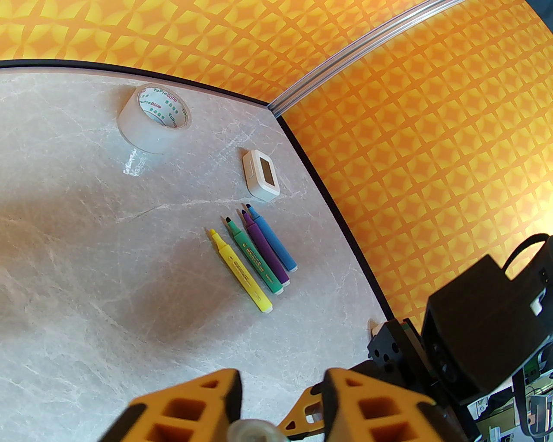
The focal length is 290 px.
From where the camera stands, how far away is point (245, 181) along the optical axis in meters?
0.465

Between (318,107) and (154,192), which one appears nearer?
(154,192)

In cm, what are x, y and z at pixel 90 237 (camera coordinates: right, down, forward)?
(-16.9, 0.5, 22.5)

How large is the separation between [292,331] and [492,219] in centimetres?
57.6

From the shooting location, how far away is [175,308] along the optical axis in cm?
26.6

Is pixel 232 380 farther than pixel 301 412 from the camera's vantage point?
No

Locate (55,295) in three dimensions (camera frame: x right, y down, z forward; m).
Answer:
(-0.177, 0.051, 0.176)

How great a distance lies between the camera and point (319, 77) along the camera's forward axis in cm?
68.1

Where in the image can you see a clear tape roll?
[153,118]

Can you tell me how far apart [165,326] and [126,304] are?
43mm

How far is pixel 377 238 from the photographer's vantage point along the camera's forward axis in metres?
0.730

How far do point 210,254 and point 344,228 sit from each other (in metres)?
0.468

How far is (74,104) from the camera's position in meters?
0.256

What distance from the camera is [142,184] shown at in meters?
0.300

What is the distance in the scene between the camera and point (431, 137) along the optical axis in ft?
1.987

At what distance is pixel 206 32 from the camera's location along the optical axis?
39.1cm

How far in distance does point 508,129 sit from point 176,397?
799 mm

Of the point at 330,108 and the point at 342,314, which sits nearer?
the point at 342,314
